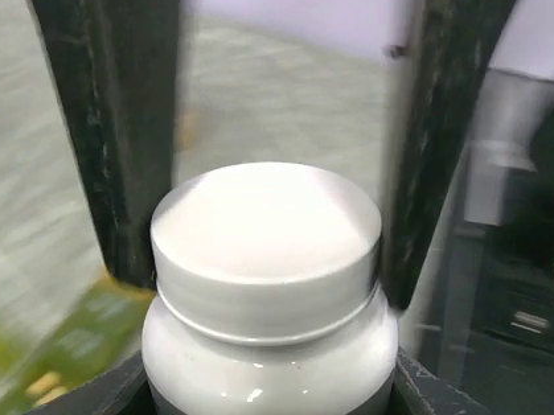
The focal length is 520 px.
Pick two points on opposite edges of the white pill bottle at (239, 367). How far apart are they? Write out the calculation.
True size ≈ 4.6 cm
Opposite edges: (143, 360), (390, 378)
Apparent size = √((390 − 143)² + (378 − 360)²) = 248 px
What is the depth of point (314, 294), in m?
0.078
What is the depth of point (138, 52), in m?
0.072
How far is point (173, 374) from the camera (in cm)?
8.9
